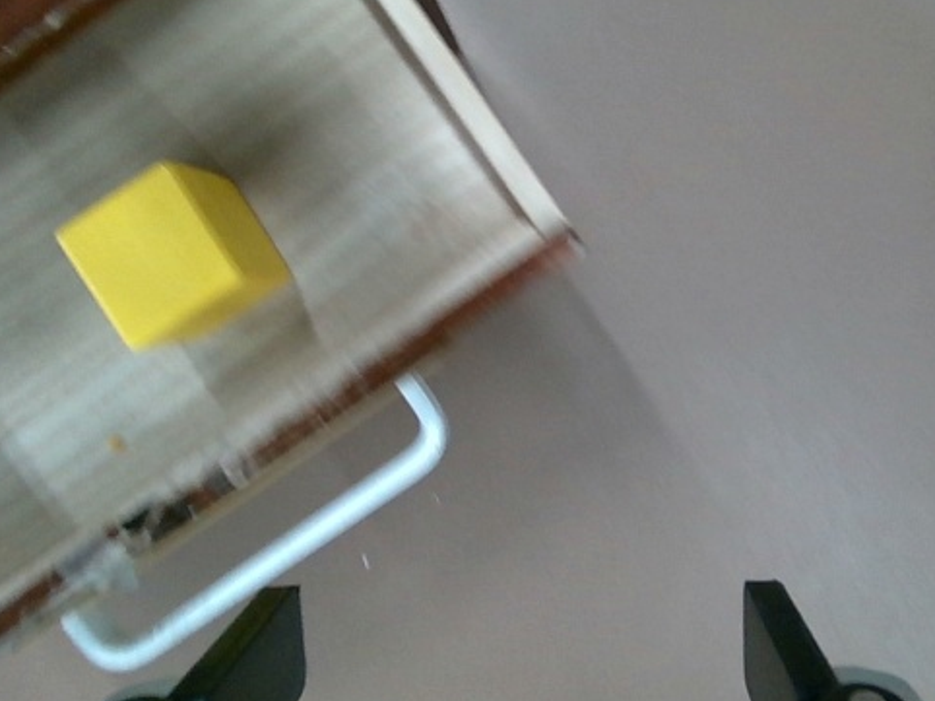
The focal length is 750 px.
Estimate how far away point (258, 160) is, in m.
0.306
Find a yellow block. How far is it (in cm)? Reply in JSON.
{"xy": [173, 253], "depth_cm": 25.8}
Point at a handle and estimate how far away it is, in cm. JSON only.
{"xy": [96, 635], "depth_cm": 28.5}
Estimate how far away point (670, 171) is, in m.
0.421
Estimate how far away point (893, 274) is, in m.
0.417
